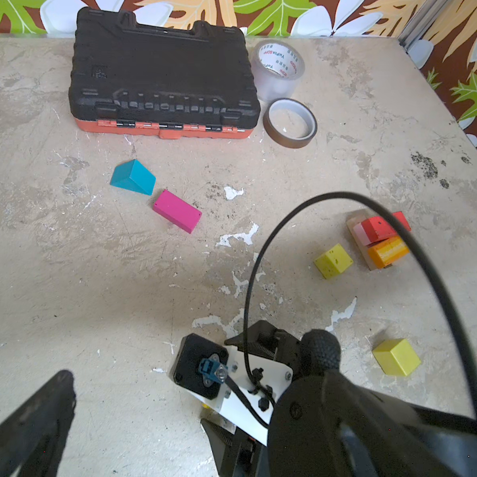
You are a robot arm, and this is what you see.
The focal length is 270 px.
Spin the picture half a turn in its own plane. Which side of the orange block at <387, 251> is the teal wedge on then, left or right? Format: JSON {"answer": "right"}
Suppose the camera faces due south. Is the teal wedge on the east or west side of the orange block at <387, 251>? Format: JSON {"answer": "east"}
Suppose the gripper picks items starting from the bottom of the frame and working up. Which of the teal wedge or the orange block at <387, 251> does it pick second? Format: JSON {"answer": "the teal wedge"}
